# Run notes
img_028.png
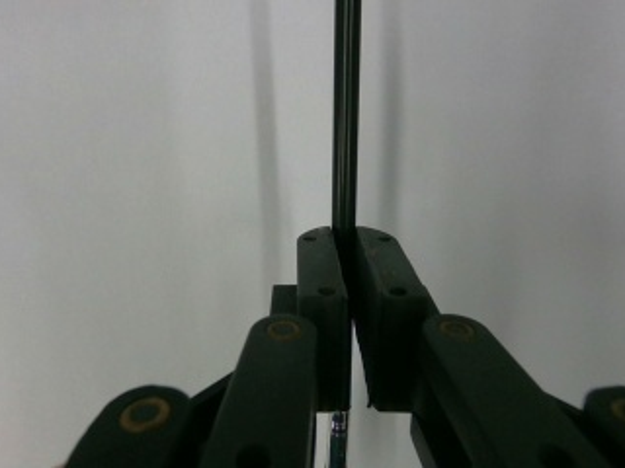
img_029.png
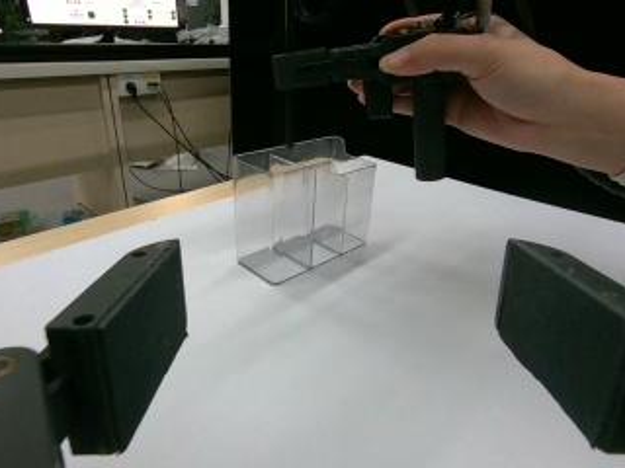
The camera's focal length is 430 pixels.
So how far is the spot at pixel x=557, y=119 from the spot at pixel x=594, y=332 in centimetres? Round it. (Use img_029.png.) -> I get 24 cm.
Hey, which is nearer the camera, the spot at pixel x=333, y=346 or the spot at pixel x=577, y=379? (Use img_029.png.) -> The spot at pixel x=577, y=379 is closer to the camera.
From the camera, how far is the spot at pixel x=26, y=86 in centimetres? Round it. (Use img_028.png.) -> 15 cm, roughly.
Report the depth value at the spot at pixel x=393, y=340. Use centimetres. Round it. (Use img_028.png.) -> That's 7 cm.
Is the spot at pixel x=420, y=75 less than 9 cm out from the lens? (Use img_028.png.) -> Nope
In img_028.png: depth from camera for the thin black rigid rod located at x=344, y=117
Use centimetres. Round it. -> Close to 9 cm.
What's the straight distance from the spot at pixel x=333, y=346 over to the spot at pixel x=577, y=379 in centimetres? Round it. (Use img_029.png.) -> My estimate is 24 cm.
